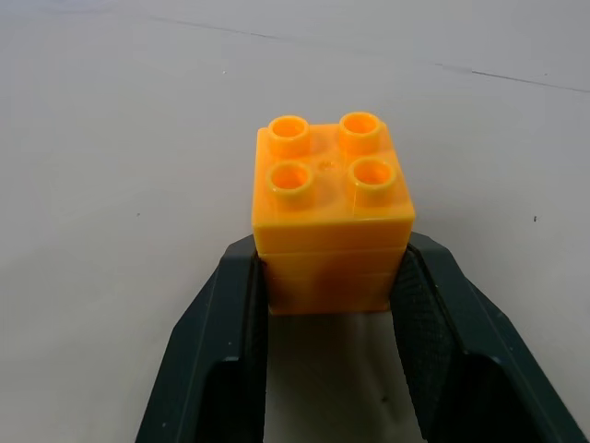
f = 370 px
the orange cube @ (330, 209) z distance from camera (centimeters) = 7
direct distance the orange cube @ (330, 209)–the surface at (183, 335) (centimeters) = 4
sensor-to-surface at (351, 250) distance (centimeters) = 8
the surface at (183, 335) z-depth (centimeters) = 6
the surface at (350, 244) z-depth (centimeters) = 8
